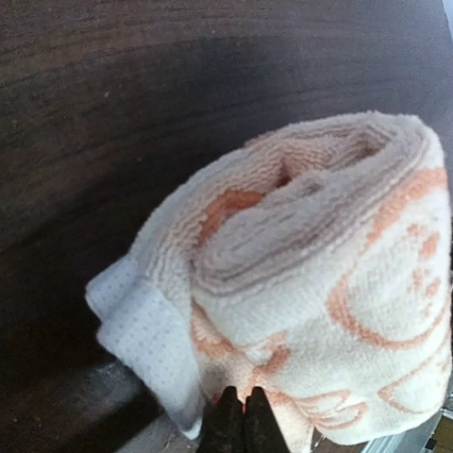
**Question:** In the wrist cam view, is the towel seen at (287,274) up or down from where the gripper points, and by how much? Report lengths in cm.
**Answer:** Up: 5.6 centimetres

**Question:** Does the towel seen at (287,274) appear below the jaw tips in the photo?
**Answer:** No

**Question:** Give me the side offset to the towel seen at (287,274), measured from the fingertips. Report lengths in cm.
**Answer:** Right: 0.8 centimetres

